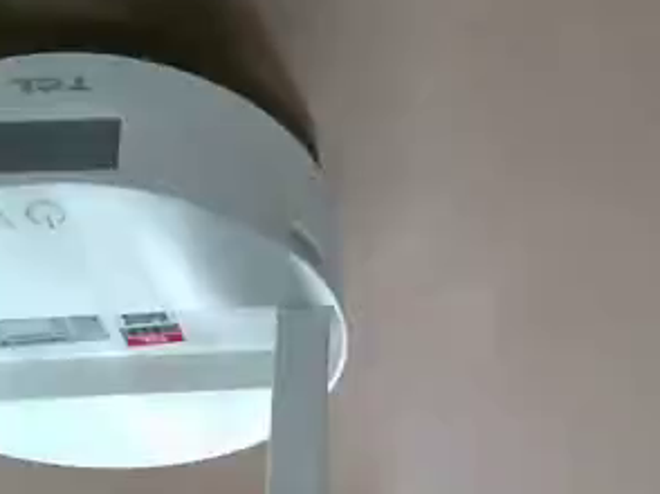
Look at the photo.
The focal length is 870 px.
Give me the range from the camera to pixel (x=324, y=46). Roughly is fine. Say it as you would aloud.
eight inches

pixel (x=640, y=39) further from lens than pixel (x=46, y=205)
yes

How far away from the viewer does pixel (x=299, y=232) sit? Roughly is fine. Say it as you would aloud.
seven inches

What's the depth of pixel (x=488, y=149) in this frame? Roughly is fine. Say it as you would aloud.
nine inches

